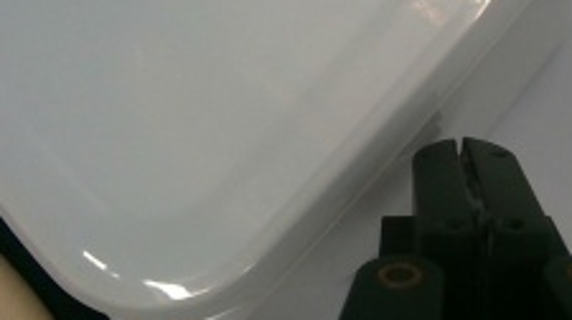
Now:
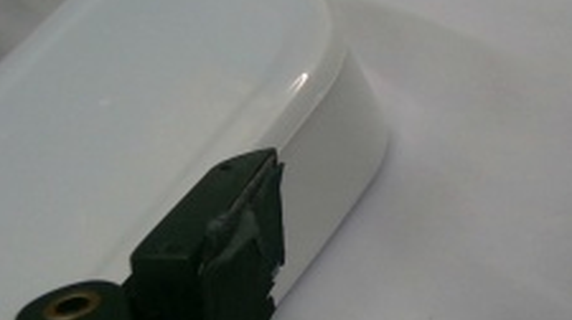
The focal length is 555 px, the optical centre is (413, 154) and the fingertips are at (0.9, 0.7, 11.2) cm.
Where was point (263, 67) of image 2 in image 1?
out of view
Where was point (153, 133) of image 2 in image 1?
out of view
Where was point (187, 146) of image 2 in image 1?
[332, 21]
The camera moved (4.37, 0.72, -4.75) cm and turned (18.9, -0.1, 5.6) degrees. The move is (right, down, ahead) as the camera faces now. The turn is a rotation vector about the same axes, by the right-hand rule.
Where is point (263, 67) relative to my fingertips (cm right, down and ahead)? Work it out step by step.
Match in image 1: out of view, so can't triangulate
Depth: about 14.5 cm
Right of the camera = (x - centre x) * depth / focal length = (263 - 413) * 14.5 / 555 = -3.9 cm
Down from the camera = (y - centre y) * depth / focal length = (67 - 154) * 14.5 / 555 = -2.3 cm
From the fingertips = (right, down, depth) - fingertips = (-3.9, -2.3, 14.5) - (0.9, 0.7, 11.2) = (-4.8, -3.0, 3.3) cm
Is that point where the fingertips would close? no
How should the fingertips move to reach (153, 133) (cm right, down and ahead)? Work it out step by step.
Match in image 1: out of view, so can't triangulate
Depth: about 14.6 cm
Right of the camera = (x - centre x) * depth / focal length = (153 - 413) * 14.6 / 555 = -6.8 cm
Down from the camera = (y - centre y) * depth / focal length = (133 - 154) * 14.6 / 555 = -0.6 cm
From the fingertips = (right, down, depth) - fingertips = (-6.8, -0.6, 14.6) - (0.9, 0.7, 11.2) = (-7.7, -1.3, 3.4) cm
Is that point where the fingertips would close? no
